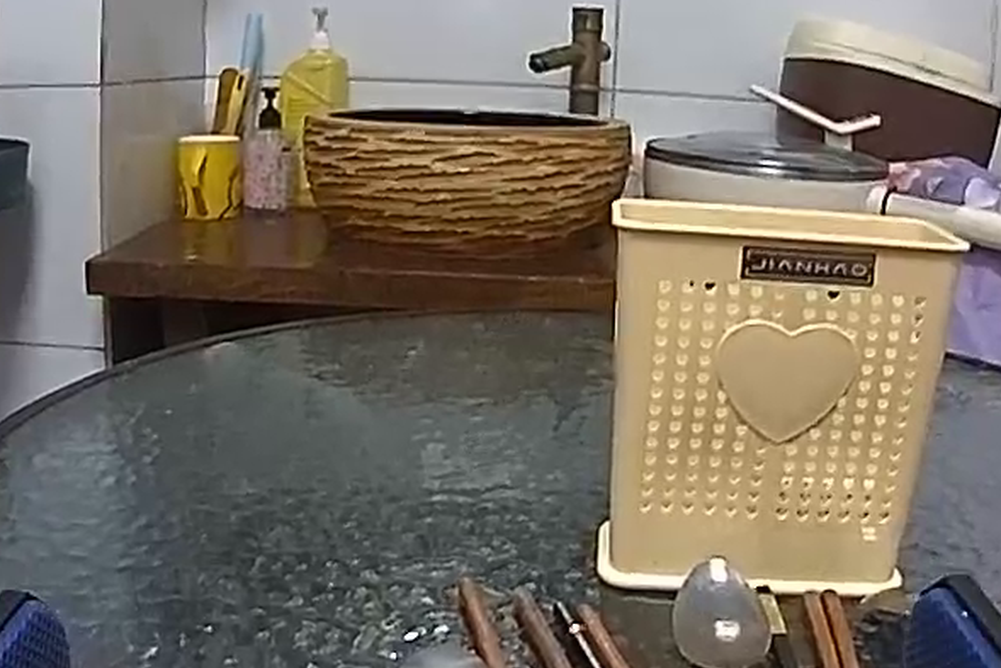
Hey, how wide's the woven basin (cm)? Leave out the unit.
Answer: 13.8
between the cream perforated utensil holder and the woven basin which is further from camera
Answer: woven basin
Give me the longest visible dimension of the woven basin. (Unit: cm) Leave out the unit.
Answer: 34.8
